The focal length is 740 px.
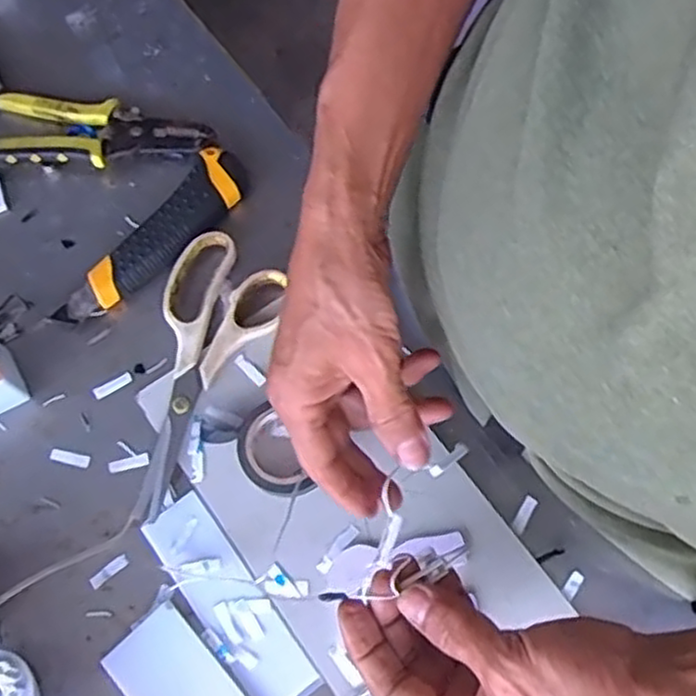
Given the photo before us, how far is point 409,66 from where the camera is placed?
14.04 inches

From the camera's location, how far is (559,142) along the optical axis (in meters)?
0.257

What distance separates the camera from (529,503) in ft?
1.499

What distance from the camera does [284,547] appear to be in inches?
17.44

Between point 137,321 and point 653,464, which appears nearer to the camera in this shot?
point 653,464

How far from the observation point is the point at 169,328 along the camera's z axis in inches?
19.39

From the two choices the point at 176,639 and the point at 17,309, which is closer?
the point at 176,639

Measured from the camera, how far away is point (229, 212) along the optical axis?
1.705 feet

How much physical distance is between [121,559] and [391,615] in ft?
0.588

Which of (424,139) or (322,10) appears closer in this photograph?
(424,139)

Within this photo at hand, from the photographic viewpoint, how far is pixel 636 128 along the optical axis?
244 mm

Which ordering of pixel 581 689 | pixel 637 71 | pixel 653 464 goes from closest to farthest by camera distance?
pixel 637 71
pixel 653 464
pixel 581 689

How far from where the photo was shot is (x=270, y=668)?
1.402 feet

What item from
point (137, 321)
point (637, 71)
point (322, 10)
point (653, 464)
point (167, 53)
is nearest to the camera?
point (637, 71)

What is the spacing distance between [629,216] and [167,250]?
13.25 inches

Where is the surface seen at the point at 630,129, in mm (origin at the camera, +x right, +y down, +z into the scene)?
(94, -72, 245)

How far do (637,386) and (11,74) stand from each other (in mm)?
512

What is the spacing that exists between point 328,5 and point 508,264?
140.7 centimetres

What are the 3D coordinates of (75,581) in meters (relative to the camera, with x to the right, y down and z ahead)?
(-0.165, 0.141, 0.447)

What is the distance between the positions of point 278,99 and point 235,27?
0.283m

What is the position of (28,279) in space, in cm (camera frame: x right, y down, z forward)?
(-22.0, -4.7, 50.9)

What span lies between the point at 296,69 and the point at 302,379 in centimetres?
122.3

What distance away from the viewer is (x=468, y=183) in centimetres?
30.3
